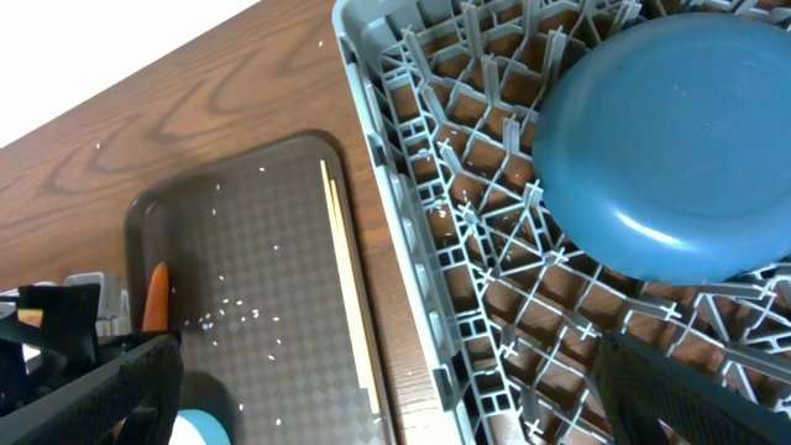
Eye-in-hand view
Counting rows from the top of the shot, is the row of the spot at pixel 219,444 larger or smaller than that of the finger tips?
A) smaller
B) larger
B) larger
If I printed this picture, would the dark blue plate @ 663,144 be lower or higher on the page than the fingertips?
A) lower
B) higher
B) higher
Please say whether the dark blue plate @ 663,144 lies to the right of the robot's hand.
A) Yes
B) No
A) Yes
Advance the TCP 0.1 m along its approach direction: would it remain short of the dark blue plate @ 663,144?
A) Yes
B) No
A) Yes
